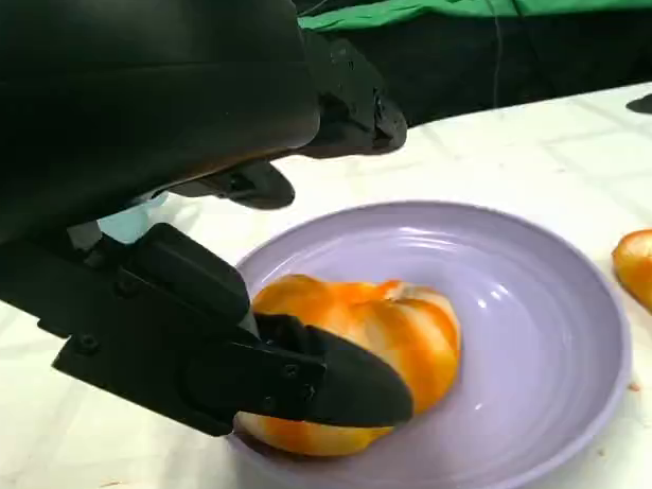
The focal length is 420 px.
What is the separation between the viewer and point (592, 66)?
70.5 cm

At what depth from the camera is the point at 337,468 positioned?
0.160m

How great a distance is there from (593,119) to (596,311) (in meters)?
0.316

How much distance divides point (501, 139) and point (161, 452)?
0.397 metres

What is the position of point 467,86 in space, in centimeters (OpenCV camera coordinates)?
(24.1, -27.1, 71.3)

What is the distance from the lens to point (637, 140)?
36.5 cm

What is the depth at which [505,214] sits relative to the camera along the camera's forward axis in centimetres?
25.6

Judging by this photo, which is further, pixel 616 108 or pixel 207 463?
pixel 616 108

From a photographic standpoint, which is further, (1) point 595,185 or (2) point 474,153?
(2) point 474,153

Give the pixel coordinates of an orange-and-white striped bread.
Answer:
(374, 333)

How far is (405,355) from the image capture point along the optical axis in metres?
0.165

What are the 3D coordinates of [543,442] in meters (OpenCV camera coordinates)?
(0.080, 0.073, 0.151)

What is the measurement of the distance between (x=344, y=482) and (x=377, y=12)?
2.403 feet

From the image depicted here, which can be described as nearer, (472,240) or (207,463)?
(207,463)

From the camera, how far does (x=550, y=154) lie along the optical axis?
0.372 m

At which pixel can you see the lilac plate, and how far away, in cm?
(533, 313), 21.2 cm

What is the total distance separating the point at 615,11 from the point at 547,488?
2.613 ft

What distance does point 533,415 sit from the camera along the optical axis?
167mm

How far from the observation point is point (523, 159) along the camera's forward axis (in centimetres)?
37.4
